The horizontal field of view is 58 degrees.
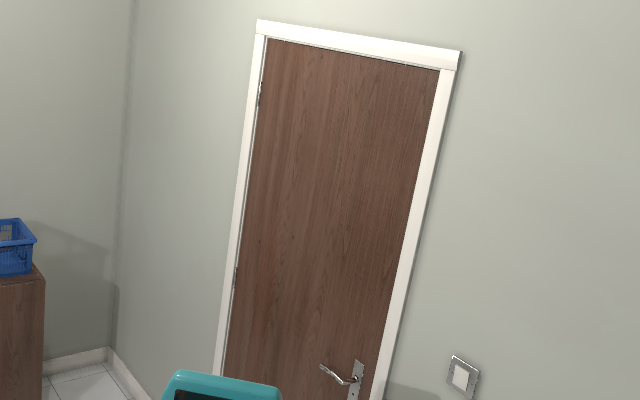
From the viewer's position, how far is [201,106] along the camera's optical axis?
2.425m

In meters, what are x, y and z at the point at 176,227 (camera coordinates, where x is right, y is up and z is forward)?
(-0.666, -0.128, 2.662)

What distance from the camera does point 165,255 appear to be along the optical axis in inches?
108.83

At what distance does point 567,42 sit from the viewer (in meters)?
1.246

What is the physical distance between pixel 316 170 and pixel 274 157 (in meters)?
0.234

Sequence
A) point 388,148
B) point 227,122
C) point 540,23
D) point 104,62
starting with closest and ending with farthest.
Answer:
point 540,23 < point 388,148 < point 227,122 < point 104,62

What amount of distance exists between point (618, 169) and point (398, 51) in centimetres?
66.4

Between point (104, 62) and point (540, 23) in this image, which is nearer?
point (540, 23)

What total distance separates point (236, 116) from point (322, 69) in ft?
1.699

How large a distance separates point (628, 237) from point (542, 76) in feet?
1.300

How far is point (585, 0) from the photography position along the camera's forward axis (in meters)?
1.212

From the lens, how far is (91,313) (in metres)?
3.235

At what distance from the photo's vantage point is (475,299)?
4.797ft

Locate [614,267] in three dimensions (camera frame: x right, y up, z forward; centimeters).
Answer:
(61.7, -14.1, 120.1)

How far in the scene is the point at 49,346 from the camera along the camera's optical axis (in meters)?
3.134

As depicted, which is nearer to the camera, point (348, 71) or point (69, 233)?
point (348, 71)

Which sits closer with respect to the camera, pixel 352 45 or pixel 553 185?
pixel 553 185

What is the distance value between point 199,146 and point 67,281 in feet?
4.077

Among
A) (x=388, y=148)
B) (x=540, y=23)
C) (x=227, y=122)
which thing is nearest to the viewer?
(x=540, y=23)

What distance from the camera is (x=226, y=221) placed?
2.332m

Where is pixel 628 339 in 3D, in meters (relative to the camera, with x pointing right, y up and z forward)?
(0.639, -0.289, 1.188)

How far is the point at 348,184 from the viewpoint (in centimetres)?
178.8

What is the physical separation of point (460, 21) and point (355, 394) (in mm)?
1153
